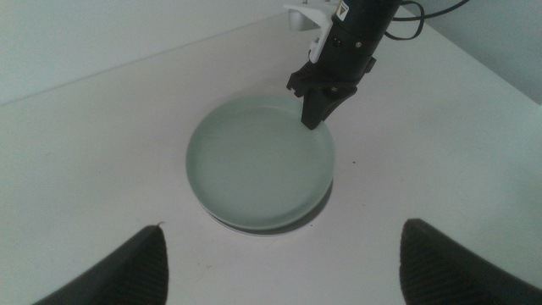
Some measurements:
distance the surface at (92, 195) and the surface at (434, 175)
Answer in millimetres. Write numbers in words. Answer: four hundred fifty-four millimetres
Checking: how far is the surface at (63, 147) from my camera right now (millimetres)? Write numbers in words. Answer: five hundred eighteen millimetres
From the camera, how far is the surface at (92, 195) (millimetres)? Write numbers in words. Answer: four hundred seventy-eight millimetres
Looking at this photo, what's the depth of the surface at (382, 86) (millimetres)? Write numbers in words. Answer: six hundred forty-seven millimetres
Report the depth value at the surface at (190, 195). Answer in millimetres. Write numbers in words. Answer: four hundred ninety millimetres
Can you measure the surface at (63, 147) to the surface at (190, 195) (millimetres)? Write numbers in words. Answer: one hundred ninety millimetres
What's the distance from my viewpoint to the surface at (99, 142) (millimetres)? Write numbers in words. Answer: five hundred twenty-nine millimetres
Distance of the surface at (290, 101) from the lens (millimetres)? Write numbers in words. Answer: five hundred seventy millimetres
